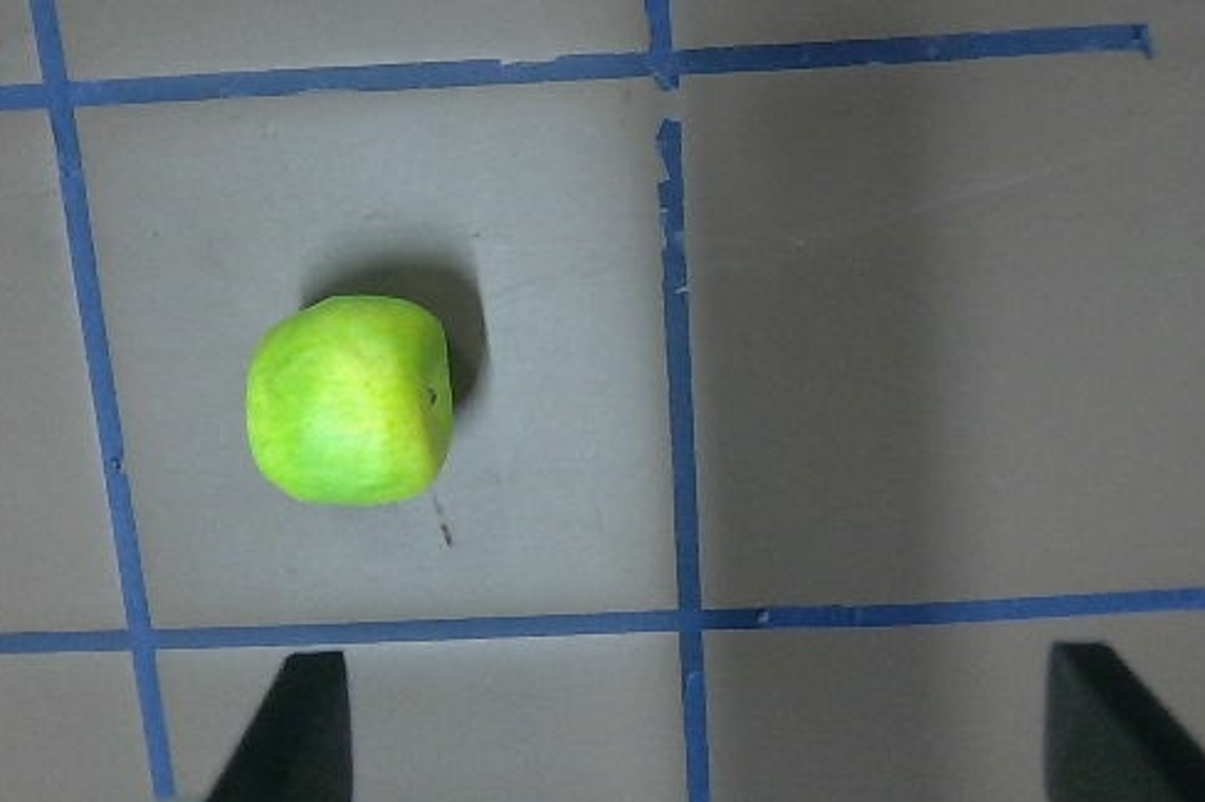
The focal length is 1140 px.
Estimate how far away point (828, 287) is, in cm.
46.0
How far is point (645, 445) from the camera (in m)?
0.477
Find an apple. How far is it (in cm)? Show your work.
Pixel: (351, 391)
Opposite edges: (349, 297), (349, 504)
Size in the image = 504 - 297 = 207 px
Real size: about 7.4 cm
Depth = focal length * real size / size in the image = 1140 * 7.4 / 207 = 40.8 cm
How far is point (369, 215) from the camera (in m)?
0.458
